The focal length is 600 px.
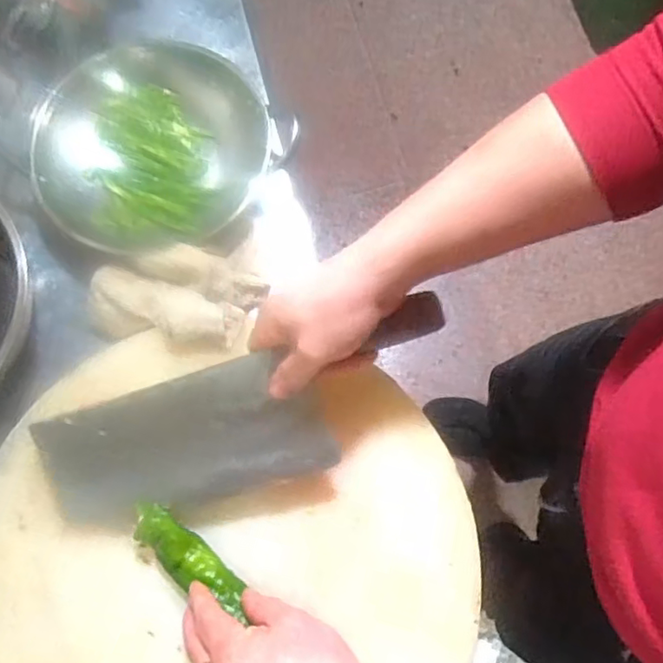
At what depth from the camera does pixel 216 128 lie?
591 mm

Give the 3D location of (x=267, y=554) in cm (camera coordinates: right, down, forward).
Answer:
(-5.3, 18.6, 49.8)

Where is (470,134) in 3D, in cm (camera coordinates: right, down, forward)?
(35.5, -50.1, 152.4)

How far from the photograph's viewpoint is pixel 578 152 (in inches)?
13.47

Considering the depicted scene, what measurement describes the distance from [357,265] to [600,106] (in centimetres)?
17.0

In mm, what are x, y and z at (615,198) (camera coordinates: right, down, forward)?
(173, -81, 364)

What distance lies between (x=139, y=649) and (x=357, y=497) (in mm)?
212

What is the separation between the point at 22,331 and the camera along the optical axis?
54.4cm

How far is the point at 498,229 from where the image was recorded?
1.248ft

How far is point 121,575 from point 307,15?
140.4cm

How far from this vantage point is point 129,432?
1.546 ft

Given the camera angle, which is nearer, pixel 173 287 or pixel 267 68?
pixel 173 287

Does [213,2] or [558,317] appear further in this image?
[558,317]

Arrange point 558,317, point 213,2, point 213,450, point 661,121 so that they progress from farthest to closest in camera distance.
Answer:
point 558,317 → point 213,2 → point 213,450 → point 661,121

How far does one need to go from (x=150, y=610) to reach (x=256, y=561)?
0.306ft

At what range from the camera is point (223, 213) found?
585mm

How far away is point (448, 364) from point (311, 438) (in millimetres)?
907

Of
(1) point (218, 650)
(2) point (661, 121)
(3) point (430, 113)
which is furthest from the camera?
(3) point (430, 113)

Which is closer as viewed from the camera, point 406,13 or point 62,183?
point 62,183

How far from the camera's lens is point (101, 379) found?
51.0 cm

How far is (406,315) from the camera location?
17.32 inches

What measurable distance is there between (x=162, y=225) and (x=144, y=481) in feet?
0.804

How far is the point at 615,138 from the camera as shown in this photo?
332mm
